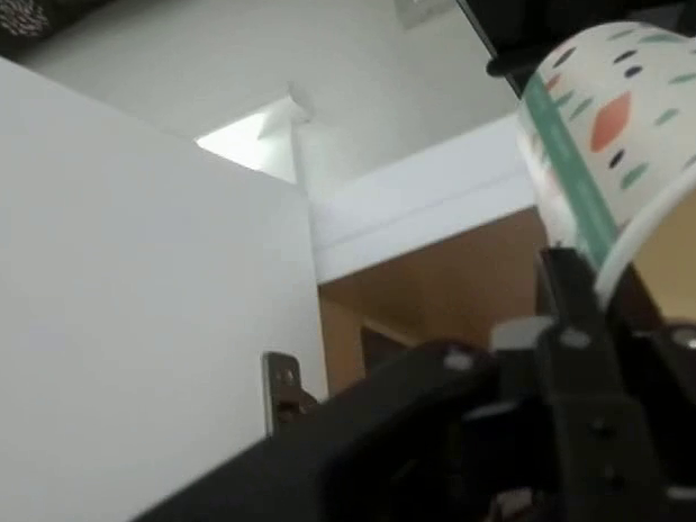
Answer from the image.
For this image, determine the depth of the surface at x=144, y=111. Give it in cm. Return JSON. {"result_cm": 108.7}
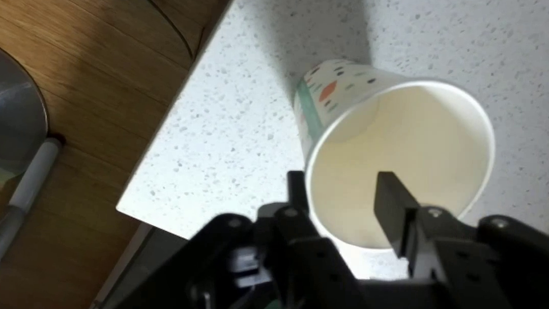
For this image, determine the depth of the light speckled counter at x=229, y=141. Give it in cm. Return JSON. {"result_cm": 26.9}
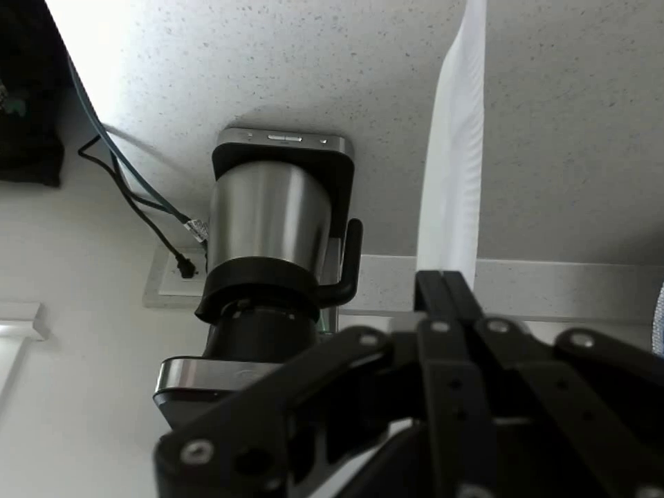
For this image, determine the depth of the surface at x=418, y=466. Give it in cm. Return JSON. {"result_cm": 8.4}
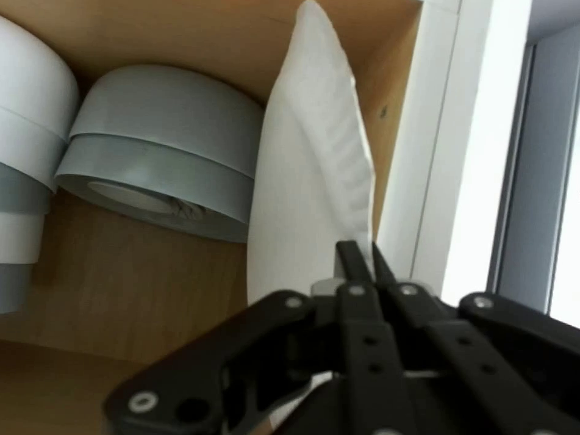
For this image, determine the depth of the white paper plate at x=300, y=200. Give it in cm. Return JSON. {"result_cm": 20.5}
